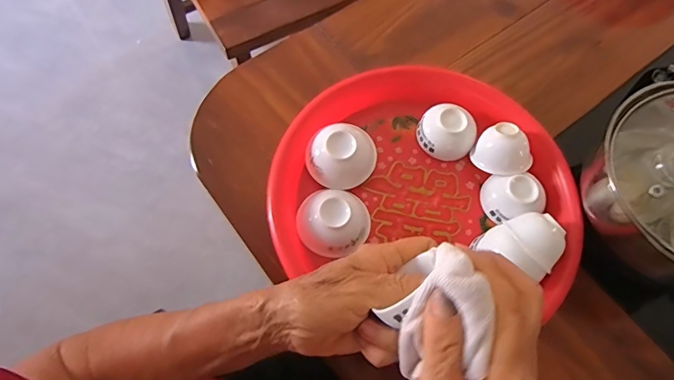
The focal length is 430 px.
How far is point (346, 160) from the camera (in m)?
0.36
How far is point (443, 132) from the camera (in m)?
0.39
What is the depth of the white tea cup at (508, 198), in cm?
37.6
